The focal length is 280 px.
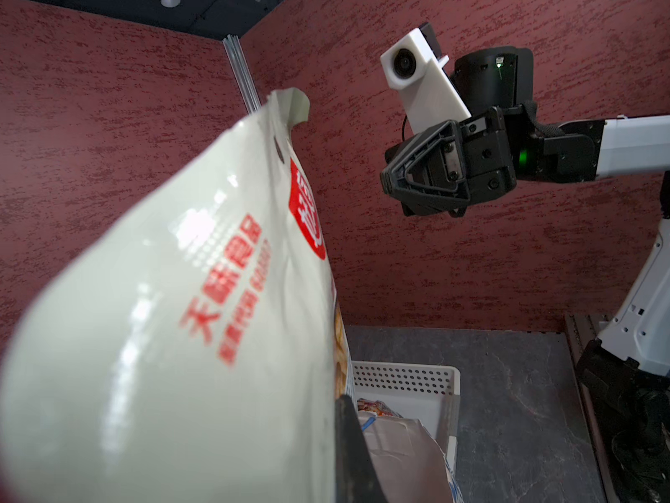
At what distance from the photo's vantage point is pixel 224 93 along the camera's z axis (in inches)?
32.42

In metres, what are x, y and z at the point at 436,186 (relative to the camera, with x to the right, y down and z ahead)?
(0.083, -0.050, 0.232)

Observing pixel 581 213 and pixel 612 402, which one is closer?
pixel 612 402

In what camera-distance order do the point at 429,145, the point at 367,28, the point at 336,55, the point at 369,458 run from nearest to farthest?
1. the point at 369,458
2. the point at 429,145
3. the point at 367,28
4. the point at 336,55

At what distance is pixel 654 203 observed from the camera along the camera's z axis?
1.843ft

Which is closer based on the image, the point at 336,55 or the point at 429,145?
the point at 429,145

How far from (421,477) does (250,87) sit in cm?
97.5

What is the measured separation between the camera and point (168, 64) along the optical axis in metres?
0.687

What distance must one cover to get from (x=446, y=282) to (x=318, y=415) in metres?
0.824

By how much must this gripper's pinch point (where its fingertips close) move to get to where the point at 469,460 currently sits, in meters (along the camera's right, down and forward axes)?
(0.233, 0.289, 0.397)

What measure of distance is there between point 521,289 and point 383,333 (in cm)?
39.3

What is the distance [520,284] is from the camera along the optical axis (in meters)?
0.739

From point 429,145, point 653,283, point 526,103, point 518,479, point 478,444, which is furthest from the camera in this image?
point 478,444

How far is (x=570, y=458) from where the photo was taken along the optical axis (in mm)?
450

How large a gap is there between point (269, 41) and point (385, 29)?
0.349 meters

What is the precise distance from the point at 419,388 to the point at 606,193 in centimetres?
54.5

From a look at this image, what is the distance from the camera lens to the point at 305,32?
752mm

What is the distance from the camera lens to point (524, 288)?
73.8 centimetres

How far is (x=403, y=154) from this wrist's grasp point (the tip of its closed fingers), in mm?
171

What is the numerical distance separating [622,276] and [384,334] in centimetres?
57.8

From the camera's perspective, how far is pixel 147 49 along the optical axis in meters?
0.650

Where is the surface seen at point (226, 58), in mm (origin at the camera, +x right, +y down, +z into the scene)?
(-328, -543, 844)

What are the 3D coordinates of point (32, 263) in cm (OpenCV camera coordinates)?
(-50.3, 1.9, 46.2)

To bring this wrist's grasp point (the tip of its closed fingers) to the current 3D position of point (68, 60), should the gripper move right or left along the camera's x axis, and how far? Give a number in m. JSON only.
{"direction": "left", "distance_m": 0.503}

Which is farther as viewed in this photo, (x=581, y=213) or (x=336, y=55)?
(x=336, y=55)

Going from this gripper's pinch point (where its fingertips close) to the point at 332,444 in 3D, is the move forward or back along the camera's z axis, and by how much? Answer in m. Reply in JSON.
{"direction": "back", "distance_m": 0.023}

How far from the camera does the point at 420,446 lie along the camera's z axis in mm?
278
